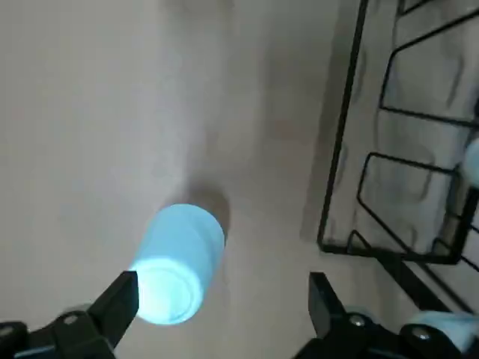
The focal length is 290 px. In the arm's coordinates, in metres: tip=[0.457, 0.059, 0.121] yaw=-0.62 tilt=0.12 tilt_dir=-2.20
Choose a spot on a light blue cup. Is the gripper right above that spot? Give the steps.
Light blue cup: at (177, 261)
Where the gripper would land: (234, 206)
Offset right in the image ≈ -0.033 m
Offset up in the image ≈ -0.007 m
Image right, in the arm's axes = (cos(yaw), sin(yaw)) = (cos(-0.62), sin(-0.62)) = (0.814, -0.581)
Image up, in the arm's axes = (-sin(yaw), cos(yaw)) = (0.581, 0.814)
Move = offset right × image right + offset up × image up = -0.033 × (0.814, -0.581) + (-0.007) × (0.581, 0.814) = (-0.031, 0.013) m
Goal = tip + move = (0.457, 0.059) + (-0.031, 0.013) = (0.426, 0.072) m
Distance to move = √((-0.031)² + 0.013²) = 0.034 m
Lined up (within 0.02 m)? 0.034 ≥ 0.02, so no
